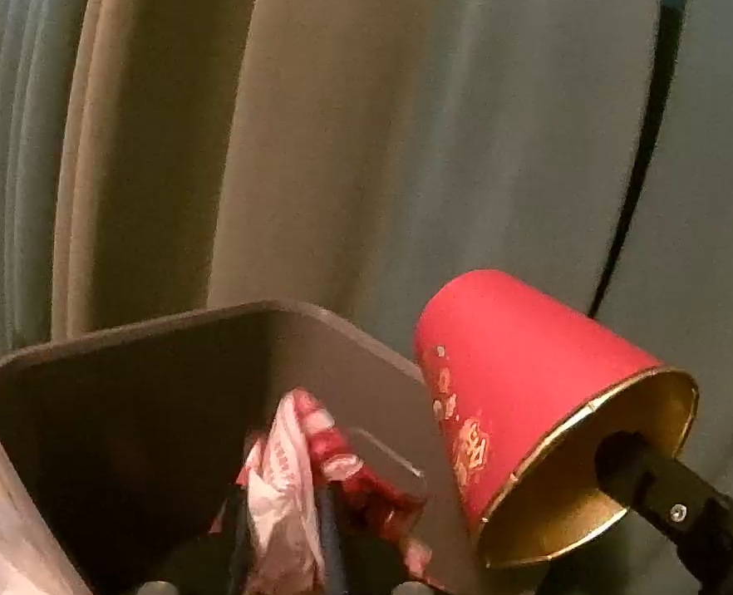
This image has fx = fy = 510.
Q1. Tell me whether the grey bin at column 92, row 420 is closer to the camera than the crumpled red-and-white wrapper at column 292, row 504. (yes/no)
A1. No

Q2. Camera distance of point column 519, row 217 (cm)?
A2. 26 cm

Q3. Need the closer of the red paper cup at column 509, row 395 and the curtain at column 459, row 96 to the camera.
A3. The red paper cup

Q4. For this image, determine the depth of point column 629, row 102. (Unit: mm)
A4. 216 mm

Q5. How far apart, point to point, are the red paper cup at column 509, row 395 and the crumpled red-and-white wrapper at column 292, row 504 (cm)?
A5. 6 cm

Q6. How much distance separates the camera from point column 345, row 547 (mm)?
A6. 87 mm

